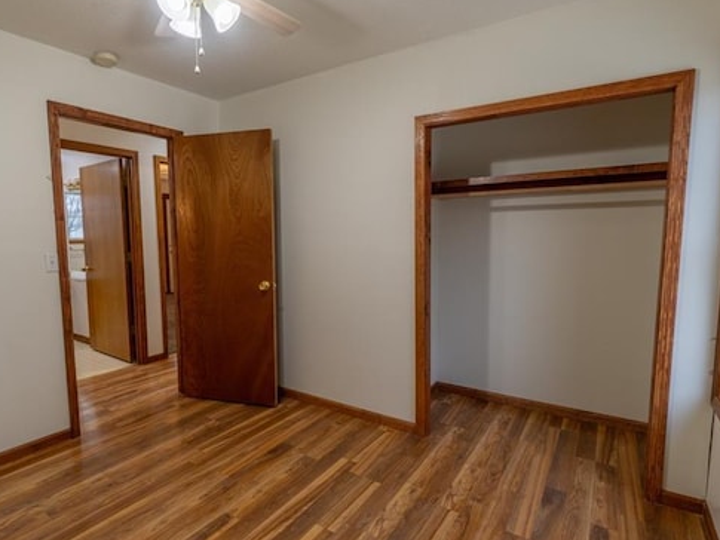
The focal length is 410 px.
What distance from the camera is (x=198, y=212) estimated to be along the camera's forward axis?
3151 mm

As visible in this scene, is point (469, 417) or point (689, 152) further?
point (469, 417)

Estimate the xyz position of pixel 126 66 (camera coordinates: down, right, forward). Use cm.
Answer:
(-137, -157, 269)

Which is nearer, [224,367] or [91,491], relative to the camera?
[91,491]

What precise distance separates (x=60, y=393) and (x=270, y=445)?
1.38m

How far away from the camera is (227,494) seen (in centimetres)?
203

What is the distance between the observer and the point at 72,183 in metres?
4.93

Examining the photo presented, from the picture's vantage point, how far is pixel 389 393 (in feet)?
9.26

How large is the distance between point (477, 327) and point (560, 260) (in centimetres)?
78

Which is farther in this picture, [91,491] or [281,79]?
[281,79]

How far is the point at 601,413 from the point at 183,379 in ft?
10.3

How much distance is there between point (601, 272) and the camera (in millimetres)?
2815

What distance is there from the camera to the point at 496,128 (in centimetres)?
314

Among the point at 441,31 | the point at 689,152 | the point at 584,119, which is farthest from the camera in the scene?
the point at 584,119

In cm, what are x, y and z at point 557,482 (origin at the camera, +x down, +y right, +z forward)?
(112, 102, 220)

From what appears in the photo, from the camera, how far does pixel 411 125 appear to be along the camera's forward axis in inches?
102

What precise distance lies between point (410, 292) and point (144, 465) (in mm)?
1880

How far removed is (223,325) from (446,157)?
2.22 m

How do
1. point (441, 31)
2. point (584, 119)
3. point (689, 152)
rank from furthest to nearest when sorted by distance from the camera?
1. point (584, 119)
2. point (441, 31)
3. point (689, 152)

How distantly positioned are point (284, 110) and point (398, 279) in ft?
5.15

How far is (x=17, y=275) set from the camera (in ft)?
7.44

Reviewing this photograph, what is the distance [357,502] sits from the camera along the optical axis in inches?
79.1

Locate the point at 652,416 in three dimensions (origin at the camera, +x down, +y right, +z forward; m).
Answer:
(0.70, 1.39, 2.05)
